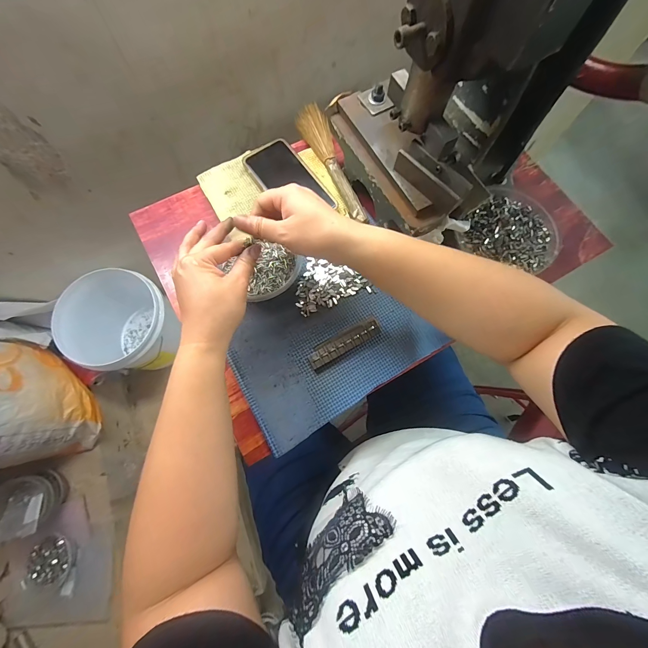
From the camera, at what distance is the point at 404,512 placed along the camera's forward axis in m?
0.233

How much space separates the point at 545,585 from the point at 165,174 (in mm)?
808

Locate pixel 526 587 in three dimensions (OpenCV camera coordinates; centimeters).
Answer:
(11.6, 15.1, 17.4)

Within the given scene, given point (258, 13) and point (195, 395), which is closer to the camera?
point (195, 395)

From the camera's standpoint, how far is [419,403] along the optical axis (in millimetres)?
544

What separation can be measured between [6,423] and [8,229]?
41.3cm

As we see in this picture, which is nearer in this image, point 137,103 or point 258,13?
point 258,13

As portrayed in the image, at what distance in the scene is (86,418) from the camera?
30.92 inches

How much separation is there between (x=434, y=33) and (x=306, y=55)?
0.361m

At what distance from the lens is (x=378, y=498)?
24.5cm

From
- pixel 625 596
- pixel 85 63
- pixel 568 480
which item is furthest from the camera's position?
pixel 85 63

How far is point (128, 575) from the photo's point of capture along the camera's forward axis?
0.233m

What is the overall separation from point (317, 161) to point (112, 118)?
352 millimetres

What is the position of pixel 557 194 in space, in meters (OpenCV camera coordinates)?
(0.366, -0.203, 0.478)

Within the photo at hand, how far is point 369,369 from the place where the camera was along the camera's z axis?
39.2 cm

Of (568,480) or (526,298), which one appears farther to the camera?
(526,298)

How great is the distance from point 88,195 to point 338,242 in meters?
0.621

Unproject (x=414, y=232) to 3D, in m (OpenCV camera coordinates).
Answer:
(0.112, -0.113, 0.379)

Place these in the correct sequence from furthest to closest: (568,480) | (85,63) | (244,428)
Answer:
(85,63)
(244,428)
(568,480)

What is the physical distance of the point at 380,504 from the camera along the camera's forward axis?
24.0 centimetres

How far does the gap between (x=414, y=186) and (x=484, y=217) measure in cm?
12.6

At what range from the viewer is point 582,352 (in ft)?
0.798

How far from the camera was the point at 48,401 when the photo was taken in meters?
0.706
